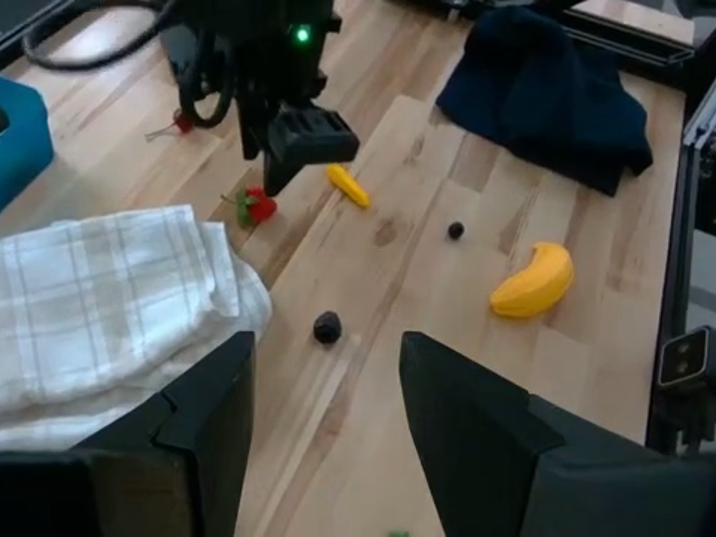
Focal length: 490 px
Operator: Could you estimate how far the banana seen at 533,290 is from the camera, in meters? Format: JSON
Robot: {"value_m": 0.400}
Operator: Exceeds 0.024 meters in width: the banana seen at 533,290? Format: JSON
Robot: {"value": true}
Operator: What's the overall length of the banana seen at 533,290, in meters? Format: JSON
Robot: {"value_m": 0.080}
